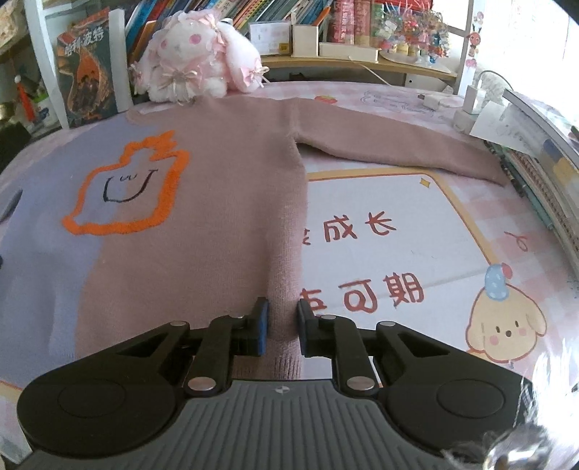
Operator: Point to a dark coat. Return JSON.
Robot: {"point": null}
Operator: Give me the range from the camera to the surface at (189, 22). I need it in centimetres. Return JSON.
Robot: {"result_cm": 30.7}
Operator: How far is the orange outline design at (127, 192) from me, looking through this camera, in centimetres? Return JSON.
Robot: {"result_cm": 24.3}
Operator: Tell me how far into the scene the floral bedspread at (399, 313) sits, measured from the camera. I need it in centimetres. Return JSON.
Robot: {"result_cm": null}
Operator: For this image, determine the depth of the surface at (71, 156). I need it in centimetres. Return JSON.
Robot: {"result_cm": 30.9}
